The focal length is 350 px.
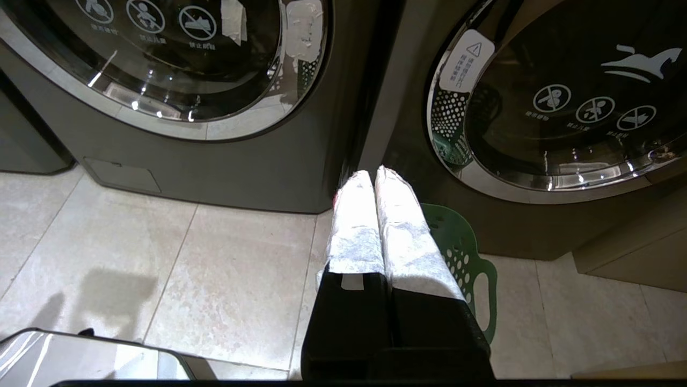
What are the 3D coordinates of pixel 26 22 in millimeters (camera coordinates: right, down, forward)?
(-483, -259, 523)

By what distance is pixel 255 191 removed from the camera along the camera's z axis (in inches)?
35.06

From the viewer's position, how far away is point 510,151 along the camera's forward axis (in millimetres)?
652

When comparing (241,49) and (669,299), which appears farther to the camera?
(669,299)

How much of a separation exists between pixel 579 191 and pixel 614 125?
0.510ft

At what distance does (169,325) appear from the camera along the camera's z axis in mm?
789

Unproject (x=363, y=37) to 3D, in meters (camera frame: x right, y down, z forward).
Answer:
(0.030, -0.242, 0.536)

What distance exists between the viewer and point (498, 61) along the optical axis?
1.612ft

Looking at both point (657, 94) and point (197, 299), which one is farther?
point (197, 299)

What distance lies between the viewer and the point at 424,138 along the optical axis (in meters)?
0.654

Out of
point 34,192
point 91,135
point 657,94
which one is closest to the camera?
point 657,94

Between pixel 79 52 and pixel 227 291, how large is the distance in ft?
1.878

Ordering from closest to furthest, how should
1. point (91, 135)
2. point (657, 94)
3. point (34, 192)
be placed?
1. point (657, 94)
2. point (91, 135)
3. point (34, 192)

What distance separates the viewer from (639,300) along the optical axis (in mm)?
1018

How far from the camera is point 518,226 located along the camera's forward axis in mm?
867

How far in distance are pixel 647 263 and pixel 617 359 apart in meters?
0.274

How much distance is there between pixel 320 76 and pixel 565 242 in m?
0.811

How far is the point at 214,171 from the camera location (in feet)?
2.699

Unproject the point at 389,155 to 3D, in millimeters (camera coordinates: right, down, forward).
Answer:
(94, -78, 721)

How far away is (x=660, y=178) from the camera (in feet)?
2.141

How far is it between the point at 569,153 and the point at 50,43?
2.995 feet

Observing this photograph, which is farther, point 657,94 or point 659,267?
point 659,267

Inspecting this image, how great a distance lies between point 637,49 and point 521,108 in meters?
0.157
